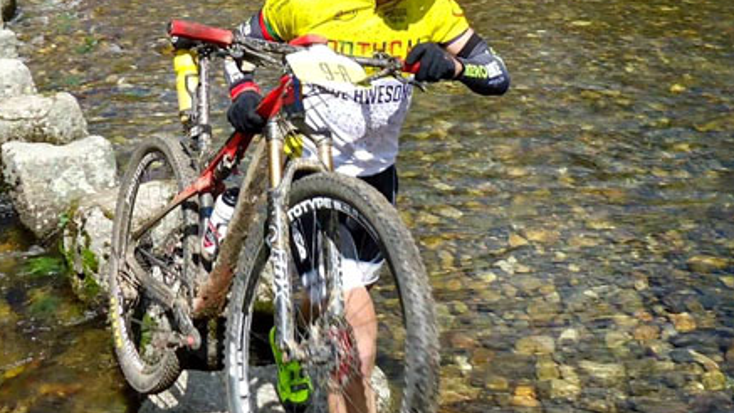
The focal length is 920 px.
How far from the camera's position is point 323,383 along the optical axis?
11.9 feet

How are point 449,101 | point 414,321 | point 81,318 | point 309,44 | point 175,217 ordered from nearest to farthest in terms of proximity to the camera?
point 414,321, point 309,44, point 175,217, point 81,318, point 449,101

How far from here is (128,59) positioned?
458 inches

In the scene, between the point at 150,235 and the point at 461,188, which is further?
the point at 461,188

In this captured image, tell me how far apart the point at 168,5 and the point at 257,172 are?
439 inches

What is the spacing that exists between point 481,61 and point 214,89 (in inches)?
283

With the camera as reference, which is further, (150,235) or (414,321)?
(150,235)

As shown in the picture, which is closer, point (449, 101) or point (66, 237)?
point (66, 237)

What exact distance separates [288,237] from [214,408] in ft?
4.64

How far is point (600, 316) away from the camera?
616 centimetres

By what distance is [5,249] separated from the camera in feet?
22.5

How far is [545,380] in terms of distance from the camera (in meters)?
5.53

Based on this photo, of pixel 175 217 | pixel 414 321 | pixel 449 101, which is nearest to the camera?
pixel 414 321

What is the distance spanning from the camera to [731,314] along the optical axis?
6.16 metres

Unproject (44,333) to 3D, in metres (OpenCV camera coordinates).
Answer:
(-2.02, 0.79, 5.82)

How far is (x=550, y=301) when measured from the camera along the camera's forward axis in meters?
6.35

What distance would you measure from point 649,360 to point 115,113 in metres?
6.32

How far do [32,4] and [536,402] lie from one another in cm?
1199

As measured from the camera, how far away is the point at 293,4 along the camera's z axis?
4.30 m

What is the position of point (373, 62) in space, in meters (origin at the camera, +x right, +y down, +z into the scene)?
(0.03, -0.56, 3.54)

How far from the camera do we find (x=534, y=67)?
36.4ft

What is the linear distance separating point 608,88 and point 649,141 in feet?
5.28

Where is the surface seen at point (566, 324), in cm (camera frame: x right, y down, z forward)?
(130, 77, 607)
